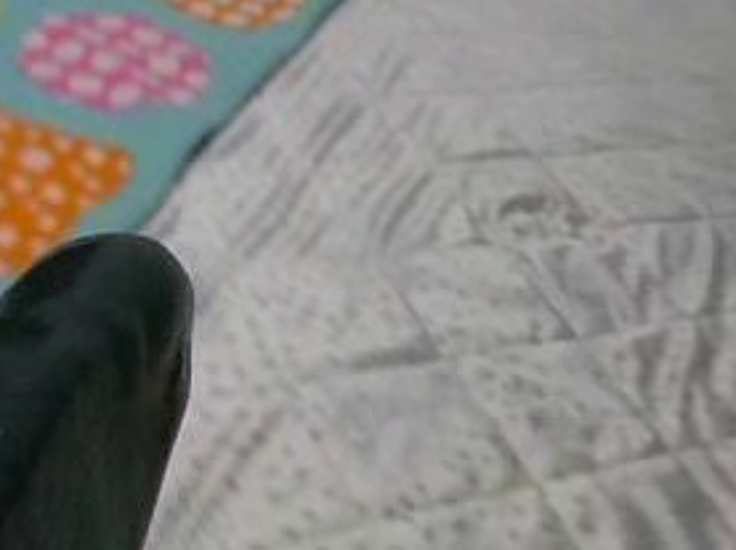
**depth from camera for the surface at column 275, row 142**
The depth is 72.4 cm.

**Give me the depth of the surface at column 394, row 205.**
Approximately 69.9 cm.

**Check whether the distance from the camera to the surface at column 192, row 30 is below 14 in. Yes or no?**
no

